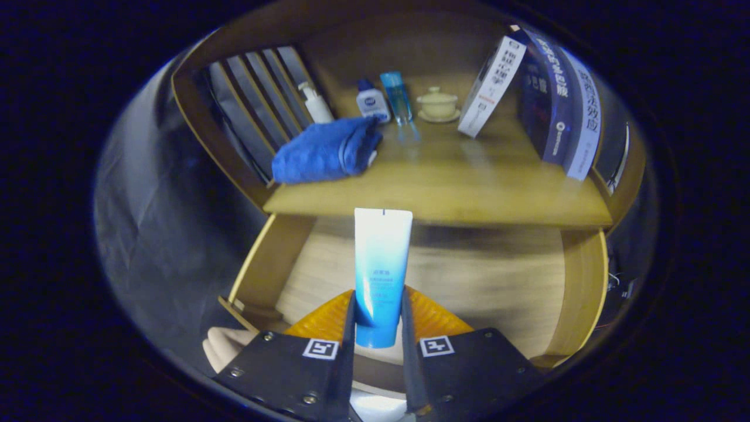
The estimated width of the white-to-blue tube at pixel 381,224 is 3.1 centimetres.
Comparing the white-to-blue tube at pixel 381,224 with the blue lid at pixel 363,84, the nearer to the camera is the white-to-blue tube.
